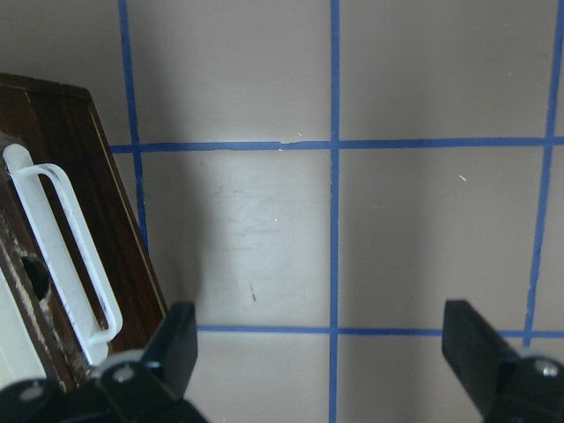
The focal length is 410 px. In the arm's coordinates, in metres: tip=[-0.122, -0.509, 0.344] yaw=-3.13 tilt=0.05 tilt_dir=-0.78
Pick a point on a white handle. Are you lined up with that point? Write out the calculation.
White handle: at (24, 172)
Where the gripper would land: (314, 193)
Error right in the picture ~ -0.236 m
Error up in the picture ~ 0.043 m
Picture right, in the arm's axes = (cos(yaw), sin(yaw)) = (cos(-3.13), sin(-3.13)) = (-1.000, -0.012)
Picture up, in the arm's axes = (-sin(yaw), cos(yaw)) = (0.012, -1.000)
Move = error right * picture right + error up * picture up = -0.236 * (-1.000, -0.012) + 0.043 * (0.012, -1.000) = (0.237, -0.040) m
Target = tip + move = (-0.122, -0.509) + (0.237, -0.040) = (0.115, -0.549) m
Length of the move = sqrt(0.237**2 + (-0.040)**2) = 0.240 m
Lined up (within 0.02 m)? 0.240 >= 0.02, so no
